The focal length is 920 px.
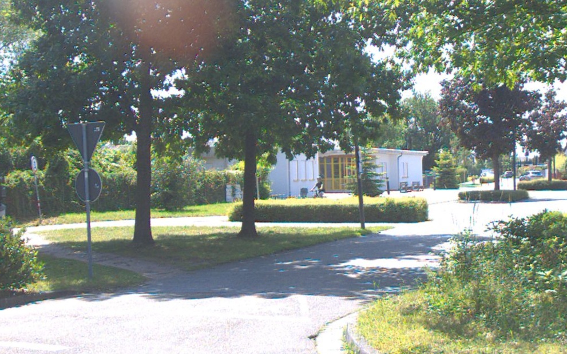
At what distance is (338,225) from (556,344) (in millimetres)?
22412

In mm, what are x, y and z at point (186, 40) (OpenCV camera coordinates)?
(-2050, -2758, 19730)

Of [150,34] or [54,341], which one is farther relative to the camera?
[150,34]

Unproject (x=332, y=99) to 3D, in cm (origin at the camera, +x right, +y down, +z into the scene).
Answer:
(129, -194, 2440)

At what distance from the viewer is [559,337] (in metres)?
8.32

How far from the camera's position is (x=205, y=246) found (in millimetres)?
23232

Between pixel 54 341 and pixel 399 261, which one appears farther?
pixel 399 261

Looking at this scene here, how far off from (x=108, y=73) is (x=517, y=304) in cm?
1552

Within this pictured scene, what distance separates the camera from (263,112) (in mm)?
21499

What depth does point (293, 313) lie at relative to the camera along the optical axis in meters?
11.9

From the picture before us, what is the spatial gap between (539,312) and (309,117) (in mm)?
14628

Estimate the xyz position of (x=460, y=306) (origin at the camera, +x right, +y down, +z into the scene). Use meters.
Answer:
(1.95, 1.35, 10.07)

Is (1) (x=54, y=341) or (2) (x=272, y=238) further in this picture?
(2) (x=272, y=238)

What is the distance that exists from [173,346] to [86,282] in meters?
7.05

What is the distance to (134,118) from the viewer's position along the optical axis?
23.1 metres

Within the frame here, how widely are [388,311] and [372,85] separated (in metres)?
16.1

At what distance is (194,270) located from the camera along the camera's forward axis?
18243 mm

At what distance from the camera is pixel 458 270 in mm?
11437

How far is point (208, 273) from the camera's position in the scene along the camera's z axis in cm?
1767

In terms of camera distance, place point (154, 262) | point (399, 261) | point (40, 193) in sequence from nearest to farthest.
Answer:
point (399, 261)
point (154, 262)
point (40, 193)

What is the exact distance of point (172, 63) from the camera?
2144 centimetres

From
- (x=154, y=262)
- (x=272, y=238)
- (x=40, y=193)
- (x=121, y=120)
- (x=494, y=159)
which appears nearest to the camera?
(x=154, y=262)

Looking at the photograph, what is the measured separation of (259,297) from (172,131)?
14.4m
